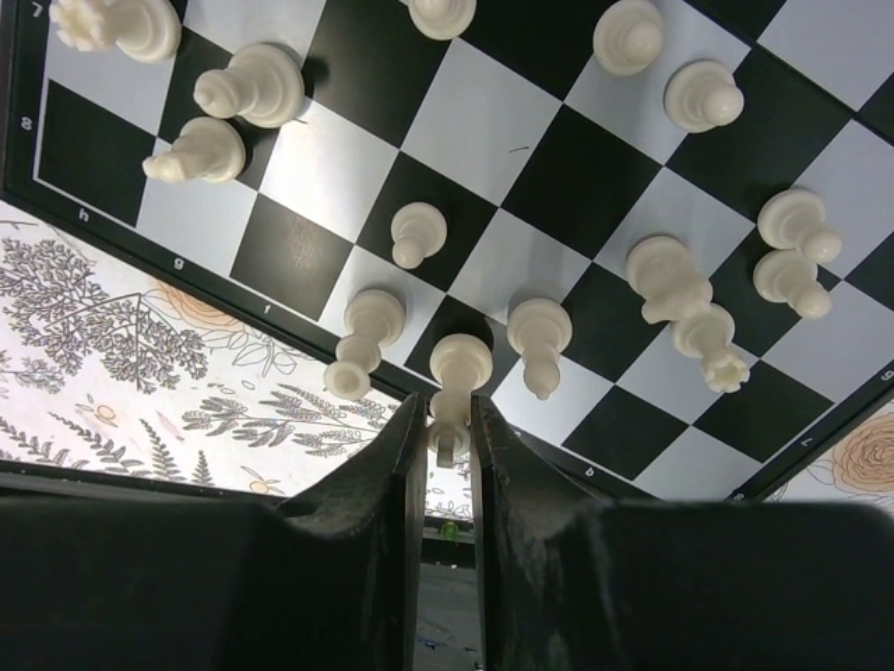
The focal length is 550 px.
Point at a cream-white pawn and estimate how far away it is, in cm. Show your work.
Location: (144, 27)
Edges: (57, 31), (180, 31)
Apparent size = 180 - 57 = 123 px
True size ≈ 2.8 cm
Distance from the camera = focal length · true size / apparent size = 550 · 2.8 / 123 = 12.5 cm
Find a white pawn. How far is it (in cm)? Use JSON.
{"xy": [538, 329], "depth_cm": 16.3}
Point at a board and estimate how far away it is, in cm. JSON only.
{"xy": [553, 161], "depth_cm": 14.6}
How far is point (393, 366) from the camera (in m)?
0.186
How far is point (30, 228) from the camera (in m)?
0.194
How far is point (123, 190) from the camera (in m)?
0.164
